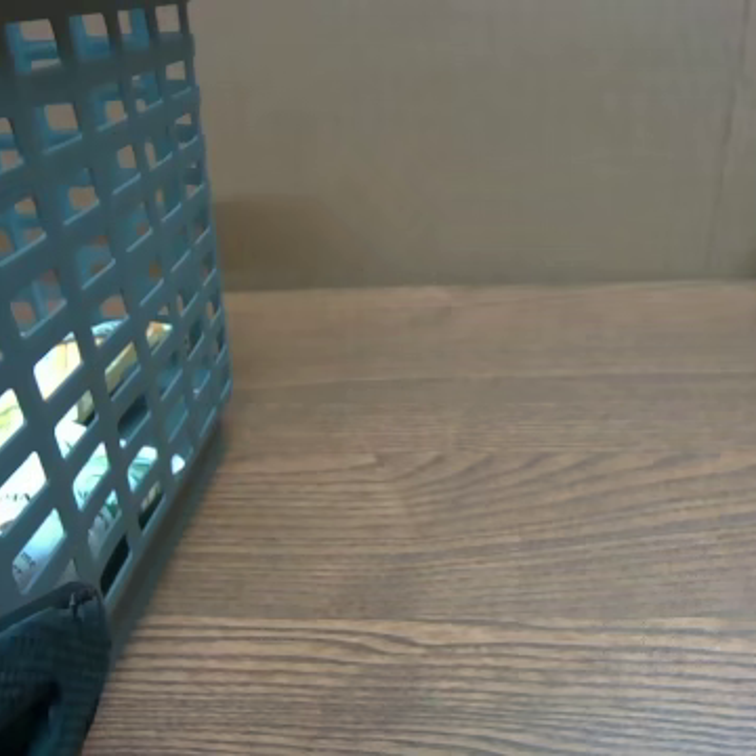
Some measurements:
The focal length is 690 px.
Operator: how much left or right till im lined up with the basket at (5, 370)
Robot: left: 0.122 m
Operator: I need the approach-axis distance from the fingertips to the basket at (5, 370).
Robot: about 0.097 m
